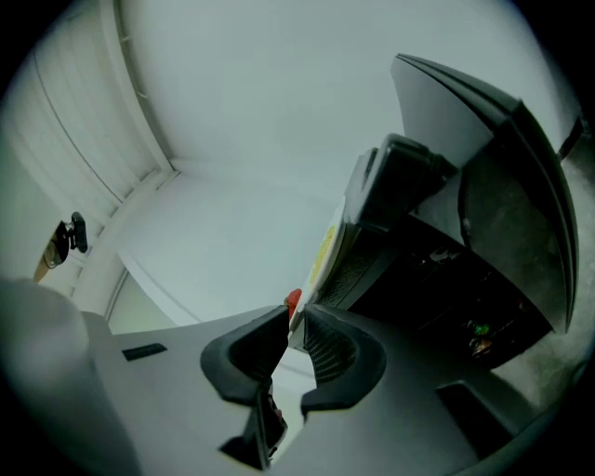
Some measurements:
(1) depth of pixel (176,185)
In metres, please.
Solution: 1.156 m
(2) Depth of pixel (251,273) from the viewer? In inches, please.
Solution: 28.9 in
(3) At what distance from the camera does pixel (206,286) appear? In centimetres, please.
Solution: 70.0 cm
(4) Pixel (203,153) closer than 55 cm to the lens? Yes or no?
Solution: No
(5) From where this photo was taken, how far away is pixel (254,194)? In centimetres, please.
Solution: 99.4 cm
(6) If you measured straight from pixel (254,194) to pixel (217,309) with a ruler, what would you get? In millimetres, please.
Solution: 788 mm
